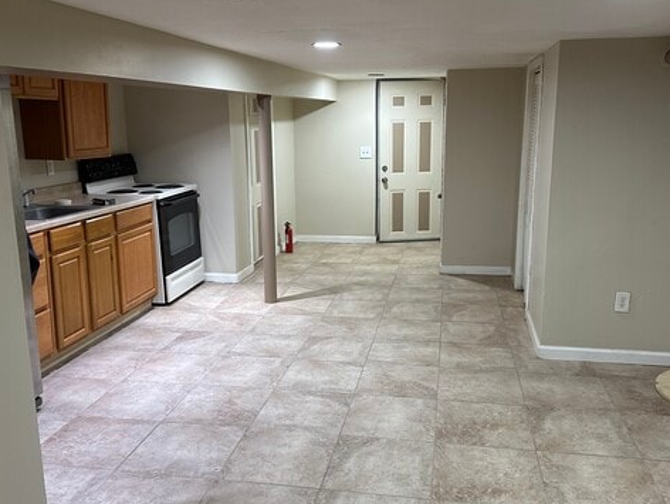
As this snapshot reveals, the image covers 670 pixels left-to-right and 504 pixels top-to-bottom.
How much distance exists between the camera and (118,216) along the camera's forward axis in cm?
468

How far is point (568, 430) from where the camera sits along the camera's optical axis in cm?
322

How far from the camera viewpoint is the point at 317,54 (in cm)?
446

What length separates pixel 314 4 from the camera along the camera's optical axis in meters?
2.47

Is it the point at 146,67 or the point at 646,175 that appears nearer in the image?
the point at 146,67

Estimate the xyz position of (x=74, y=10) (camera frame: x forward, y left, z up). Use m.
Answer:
(2.41, 0.96, 0.89)

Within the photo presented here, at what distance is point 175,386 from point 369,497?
1597mm

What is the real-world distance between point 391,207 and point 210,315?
3498mm

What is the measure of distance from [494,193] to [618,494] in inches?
155

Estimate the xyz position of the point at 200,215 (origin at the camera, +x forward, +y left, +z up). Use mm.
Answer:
(6064, 1256, 345)

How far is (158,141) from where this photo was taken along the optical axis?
596 cm

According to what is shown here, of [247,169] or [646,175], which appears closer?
[646,175]

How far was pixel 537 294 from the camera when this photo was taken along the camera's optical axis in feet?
14.8

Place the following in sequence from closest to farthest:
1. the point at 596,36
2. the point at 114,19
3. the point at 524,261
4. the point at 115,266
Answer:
the point at 114,19, the point at 596,36, the point at 115,266, the point at 524,261

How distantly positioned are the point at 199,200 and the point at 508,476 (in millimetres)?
4055

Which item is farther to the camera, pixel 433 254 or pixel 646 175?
pixel 433 254

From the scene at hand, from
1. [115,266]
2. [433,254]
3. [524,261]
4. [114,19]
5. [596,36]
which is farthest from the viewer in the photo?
[433,254]

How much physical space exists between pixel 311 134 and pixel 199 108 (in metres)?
2.47

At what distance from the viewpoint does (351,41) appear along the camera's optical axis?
3718mm

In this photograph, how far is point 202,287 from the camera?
19.7 ft

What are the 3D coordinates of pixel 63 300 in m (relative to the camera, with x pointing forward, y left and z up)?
(4.07, 1.71, -0.30)

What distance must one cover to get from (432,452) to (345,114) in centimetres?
554

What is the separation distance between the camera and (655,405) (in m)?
3.50
